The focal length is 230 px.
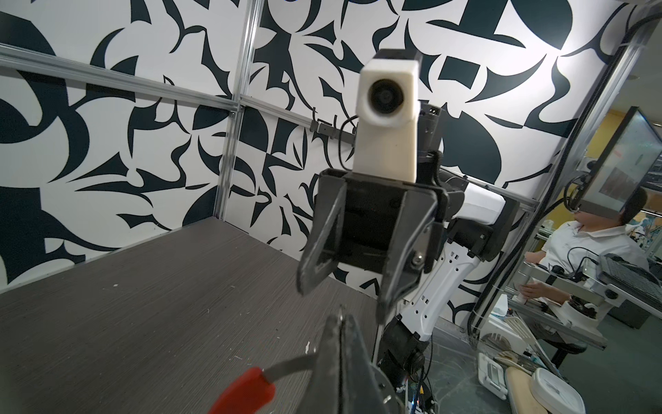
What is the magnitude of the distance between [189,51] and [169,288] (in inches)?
23.52

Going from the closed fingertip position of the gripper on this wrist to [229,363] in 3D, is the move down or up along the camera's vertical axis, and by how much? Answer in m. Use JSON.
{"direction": "down", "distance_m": 0.256}

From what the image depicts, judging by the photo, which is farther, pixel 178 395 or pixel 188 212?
pixel 188 212

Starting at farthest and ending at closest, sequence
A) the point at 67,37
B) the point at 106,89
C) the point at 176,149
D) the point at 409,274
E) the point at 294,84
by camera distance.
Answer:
the point at 294,84 > the point at 176,149 > the point at 106,89 > the point at 67,37 > the point at 409,274

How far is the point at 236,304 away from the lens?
0.586 m

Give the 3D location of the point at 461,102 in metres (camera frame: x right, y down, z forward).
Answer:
(0.352, -0.259, 0.670)

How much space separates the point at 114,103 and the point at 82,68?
9.7 centimetres

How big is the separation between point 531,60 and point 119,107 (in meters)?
1.039

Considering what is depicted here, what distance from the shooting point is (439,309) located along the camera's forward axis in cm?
46.9

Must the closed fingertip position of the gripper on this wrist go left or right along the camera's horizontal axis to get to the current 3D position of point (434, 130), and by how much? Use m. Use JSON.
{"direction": "right", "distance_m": 0.096}

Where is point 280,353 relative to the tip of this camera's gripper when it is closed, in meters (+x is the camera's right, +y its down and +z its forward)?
(-0.129, 0.269, 0.413)

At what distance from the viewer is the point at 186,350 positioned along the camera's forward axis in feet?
1.488

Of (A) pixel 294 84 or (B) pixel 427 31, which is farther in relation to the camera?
(A) pixel 294 84

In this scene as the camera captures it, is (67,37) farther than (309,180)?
No

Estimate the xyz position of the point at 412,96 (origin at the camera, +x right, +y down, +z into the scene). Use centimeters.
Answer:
(4.4, -5.7, 14.0)

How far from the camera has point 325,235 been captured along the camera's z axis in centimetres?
13.9

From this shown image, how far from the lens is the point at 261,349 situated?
1.649ft

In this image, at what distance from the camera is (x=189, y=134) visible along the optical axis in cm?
74.0

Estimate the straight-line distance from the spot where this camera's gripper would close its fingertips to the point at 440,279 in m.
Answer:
0.437

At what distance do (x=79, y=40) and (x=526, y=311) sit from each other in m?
1.655

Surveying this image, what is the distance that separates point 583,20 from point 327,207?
847 mm

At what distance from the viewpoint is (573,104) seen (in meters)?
0.600

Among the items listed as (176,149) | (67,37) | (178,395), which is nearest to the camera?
(178,395)

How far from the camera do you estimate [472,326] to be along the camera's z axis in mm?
748

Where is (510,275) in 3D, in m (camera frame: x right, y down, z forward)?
(0.501, 0.213, 0.680)

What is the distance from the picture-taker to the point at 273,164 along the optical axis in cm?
88.0

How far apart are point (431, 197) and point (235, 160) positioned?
0.913 metres
